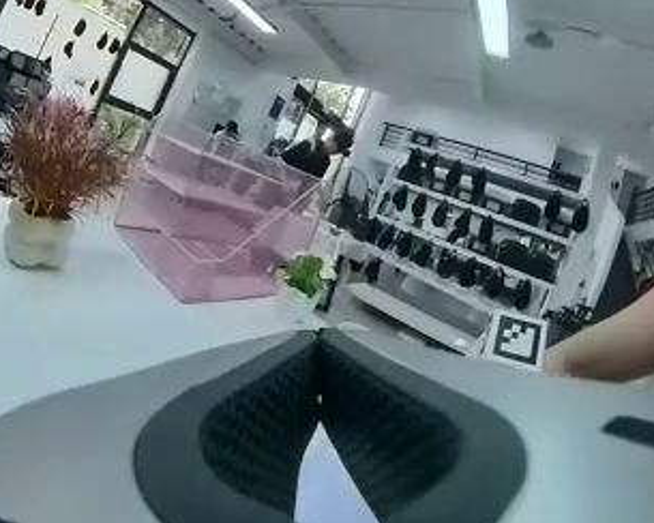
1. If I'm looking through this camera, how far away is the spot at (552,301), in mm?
3007 millimetres
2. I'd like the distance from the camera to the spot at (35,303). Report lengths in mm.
331 millimetres
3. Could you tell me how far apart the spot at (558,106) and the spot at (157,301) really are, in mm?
4086 millimetres
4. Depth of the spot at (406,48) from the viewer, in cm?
302.7 centimetres
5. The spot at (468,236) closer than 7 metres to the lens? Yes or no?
yes
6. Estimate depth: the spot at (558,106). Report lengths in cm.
286.3 centimetres
